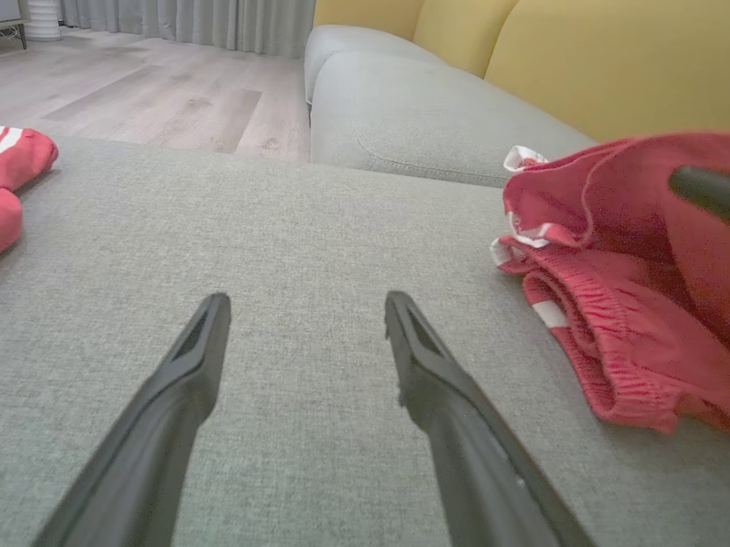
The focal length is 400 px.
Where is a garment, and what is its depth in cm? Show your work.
Position in the image: (638, 352)
Edge pixels: (657, 135), (657, 430)
Size in the image = 430 - 135 = 295 px
Physical size ~ 12.5 cm
Distance = focal length * physical size / size in the image = 400 * 12.5 / 295 = 16.9 cm
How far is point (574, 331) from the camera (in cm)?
19.4
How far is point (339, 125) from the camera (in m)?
0.76
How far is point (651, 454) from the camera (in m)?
0.16
